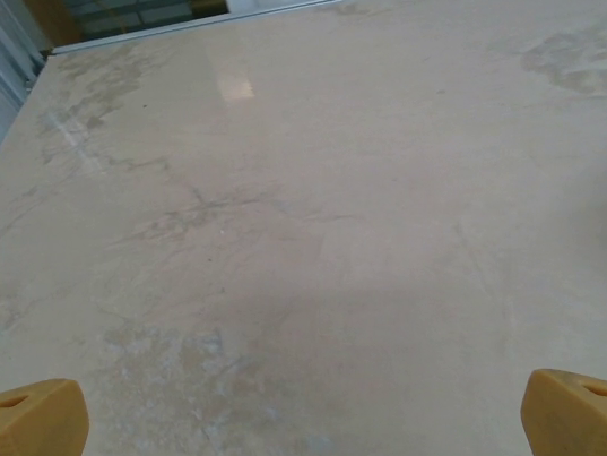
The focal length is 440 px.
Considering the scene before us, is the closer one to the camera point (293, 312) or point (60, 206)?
point (293, 312)

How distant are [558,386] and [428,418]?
0.434 ft

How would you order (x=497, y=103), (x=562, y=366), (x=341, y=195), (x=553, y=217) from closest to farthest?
1. (x=562, y=366)
2. (x=553, y=217)
3. (x=341, y=195)
4. (x=497, y=103)

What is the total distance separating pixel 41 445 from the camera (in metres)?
0.079

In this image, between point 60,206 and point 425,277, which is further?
point 60,206

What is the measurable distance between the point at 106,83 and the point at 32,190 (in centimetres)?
13.8

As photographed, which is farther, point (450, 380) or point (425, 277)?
point (425, 277)

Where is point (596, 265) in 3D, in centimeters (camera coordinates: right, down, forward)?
(15.5, 2.0, 23.3)

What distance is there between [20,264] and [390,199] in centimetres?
25.6

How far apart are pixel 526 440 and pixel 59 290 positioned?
0.276m

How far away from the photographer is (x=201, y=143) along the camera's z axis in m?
0.346

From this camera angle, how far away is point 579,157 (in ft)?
0.908

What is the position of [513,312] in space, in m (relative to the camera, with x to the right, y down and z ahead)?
(0.107, 0.043, 0.224)

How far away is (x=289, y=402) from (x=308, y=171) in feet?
0.512

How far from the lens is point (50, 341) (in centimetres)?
25.9

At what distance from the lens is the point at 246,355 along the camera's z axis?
23.4cm

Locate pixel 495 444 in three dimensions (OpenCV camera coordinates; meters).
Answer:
(0.084, 0.094, 0.191)

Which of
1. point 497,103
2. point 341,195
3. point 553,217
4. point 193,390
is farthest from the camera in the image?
point 497,103

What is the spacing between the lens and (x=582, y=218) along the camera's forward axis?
0.822 ft

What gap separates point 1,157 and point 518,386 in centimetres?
42.8

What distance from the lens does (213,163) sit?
1.081ft

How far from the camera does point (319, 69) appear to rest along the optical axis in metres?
0.378

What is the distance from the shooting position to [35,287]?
28.5cm
